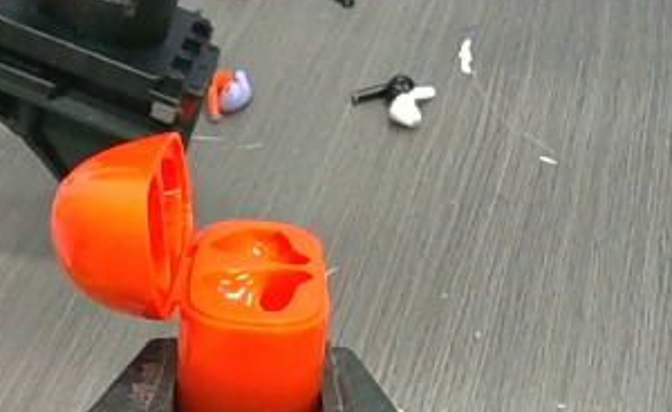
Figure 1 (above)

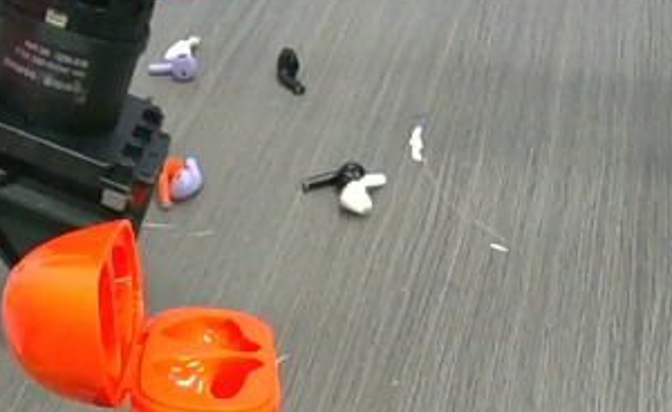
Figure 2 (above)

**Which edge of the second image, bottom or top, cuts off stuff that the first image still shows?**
Bottom

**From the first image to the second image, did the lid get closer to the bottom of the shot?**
Yes

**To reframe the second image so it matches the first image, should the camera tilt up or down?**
Down

